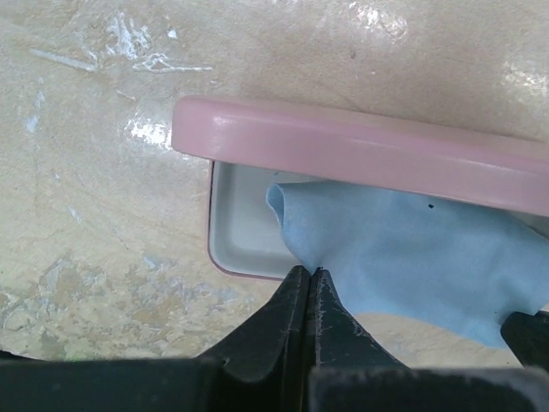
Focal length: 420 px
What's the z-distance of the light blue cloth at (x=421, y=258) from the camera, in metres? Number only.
0.169
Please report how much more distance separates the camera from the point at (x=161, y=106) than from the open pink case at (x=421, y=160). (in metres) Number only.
0.086
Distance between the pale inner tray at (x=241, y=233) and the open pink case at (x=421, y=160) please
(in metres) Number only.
0.120
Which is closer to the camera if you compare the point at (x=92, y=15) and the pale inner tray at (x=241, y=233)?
point at (x=92, y=15)
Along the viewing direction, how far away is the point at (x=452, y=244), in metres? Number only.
0.163
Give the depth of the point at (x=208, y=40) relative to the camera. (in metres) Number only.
0.180
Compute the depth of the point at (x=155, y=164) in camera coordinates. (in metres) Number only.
0.201
